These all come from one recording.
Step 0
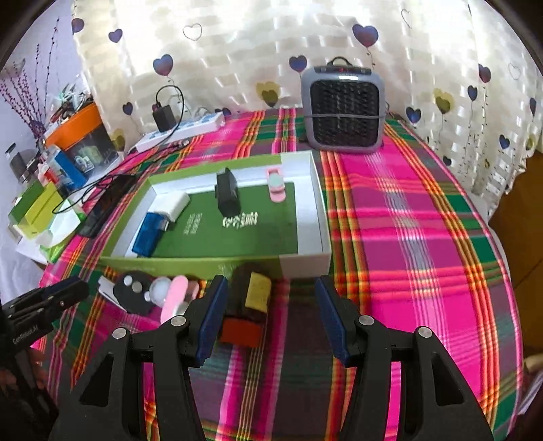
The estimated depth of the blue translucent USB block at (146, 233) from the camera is 20.5 cm.
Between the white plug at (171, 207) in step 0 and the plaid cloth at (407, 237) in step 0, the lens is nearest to the plaid cloth.
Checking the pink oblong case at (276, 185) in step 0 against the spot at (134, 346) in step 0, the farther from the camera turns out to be the pink oblong case at (276, 185) in step 0.
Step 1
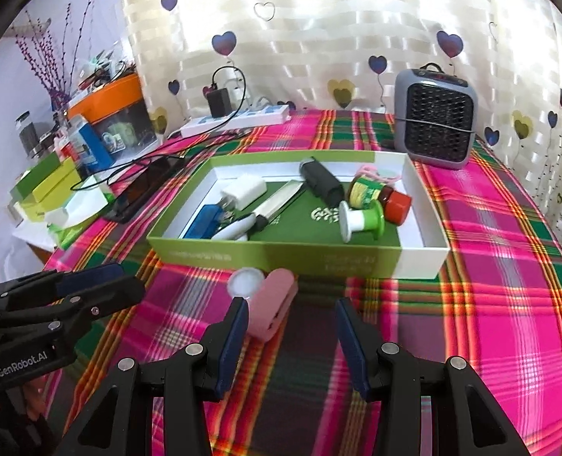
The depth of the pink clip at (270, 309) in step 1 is 13.6 cm.
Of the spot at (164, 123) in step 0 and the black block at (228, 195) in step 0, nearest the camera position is the black block at (228, 195) in step 0.
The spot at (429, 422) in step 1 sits 8.1 cm from the camera.
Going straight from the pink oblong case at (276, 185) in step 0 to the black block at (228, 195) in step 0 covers 5.2 cm.
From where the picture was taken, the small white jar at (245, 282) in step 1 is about 15.8 cm away.
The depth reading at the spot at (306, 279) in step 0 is 16.8 cm.
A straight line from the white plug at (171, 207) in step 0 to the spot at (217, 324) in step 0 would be 18.6 cm long.
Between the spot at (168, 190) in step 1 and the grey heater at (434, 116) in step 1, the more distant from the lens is the spot at (168, 190) in step 1.
